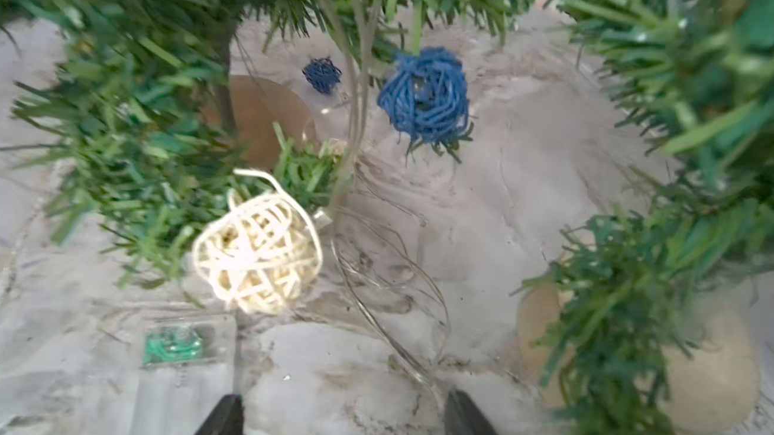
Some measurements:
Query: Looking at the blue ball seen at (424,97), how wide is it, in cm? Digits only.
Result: 2.9
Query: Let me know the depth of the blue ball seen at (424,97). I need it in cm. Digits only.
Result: 12.8
